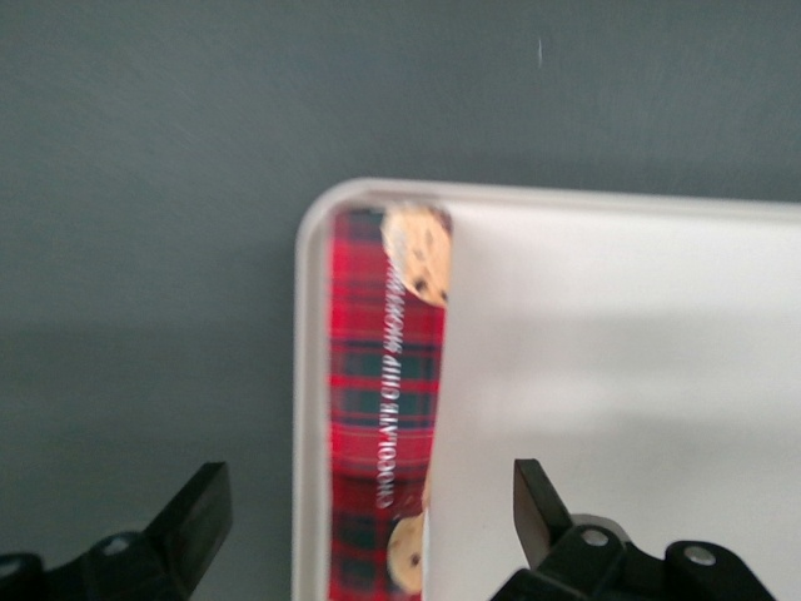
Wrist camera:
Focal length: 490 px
the tray seen at (x=601, y=364) lateral side vs the fingertips - right
the tray seen at (x=601, y=364) forward separation from the jaw tips along the gripper's axis - 0.07 m
distance from fingertips to the red cookie box seen at (x=386, y=415) - 0.03 m
